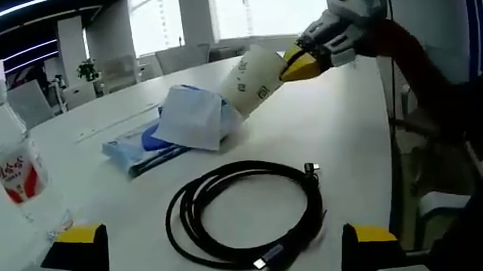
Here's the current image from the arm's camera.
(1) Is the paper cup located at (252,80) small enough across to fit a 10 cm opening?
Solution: yes
